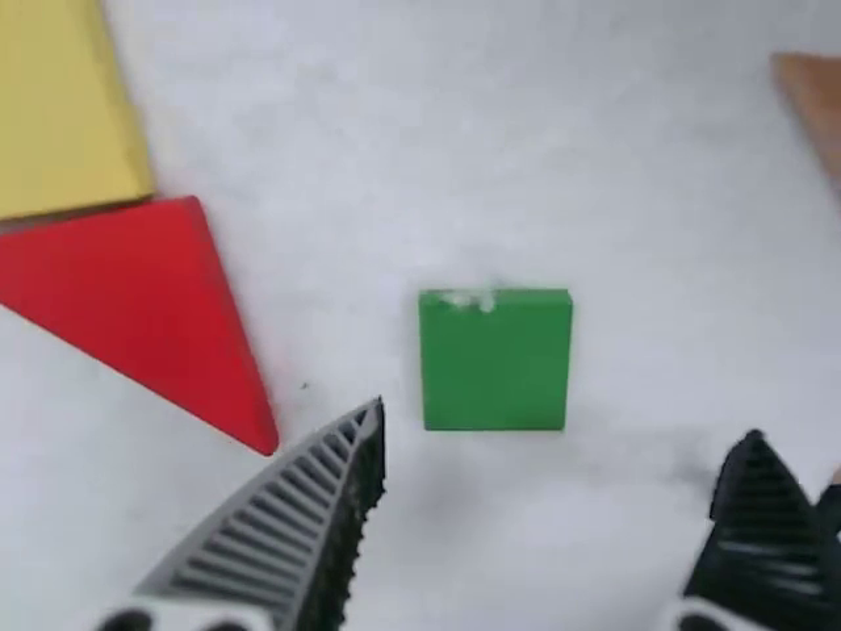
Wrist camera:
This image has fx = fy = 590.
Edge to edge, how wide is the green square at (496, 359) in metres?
0.035 metres
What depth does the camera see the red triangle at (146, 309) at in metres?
0.142 metres
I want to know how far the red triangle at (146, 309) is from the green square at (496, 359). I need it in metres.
0.084 metres
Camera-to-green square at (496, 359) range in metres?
0.139 metres
